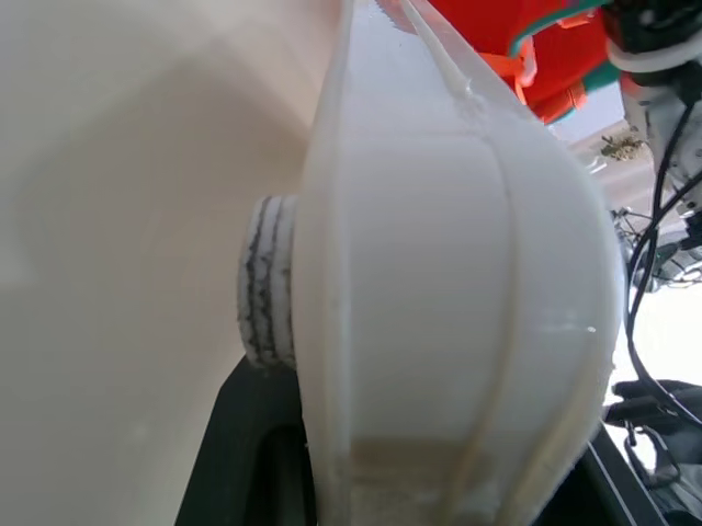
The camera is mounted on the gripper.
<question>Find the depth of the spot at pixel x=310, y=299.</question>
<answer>About 6.0 centimetres</answer>
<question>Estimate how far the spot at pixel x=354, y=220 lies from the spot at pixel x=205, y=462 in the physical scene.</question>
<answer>About 4.0 centimetres</answer>
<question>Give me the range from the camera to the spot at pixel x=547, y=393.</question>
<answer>About 6.1 centimetres</answer>
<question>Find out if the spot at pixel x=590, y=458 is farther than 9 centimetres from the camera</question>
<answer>No</answer>
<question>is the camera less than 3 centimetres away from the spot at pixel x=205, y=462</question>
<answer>No</answer>
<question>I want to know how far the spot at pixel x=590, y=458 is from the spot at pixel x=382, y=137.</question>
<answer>About 5.9 centimetres</answer>
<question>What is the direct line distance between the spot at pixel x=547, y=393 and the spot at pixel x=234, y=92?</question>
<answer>About 17.4 centimetres</answer>
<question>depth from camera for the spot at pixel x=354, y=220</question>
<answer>About 6.0 centimetres</answer>
